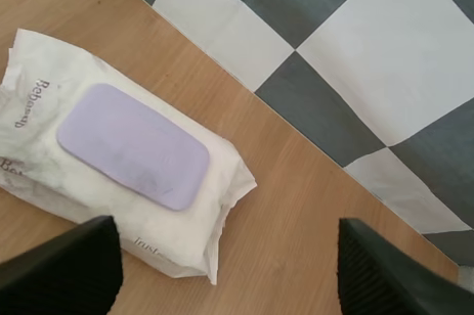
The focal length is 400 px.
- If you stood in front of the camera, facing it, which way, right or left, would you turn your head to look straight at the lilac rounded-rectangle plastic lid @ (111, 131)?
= right
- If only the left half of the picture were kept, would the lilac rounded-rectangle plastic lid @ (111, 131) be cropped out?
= no
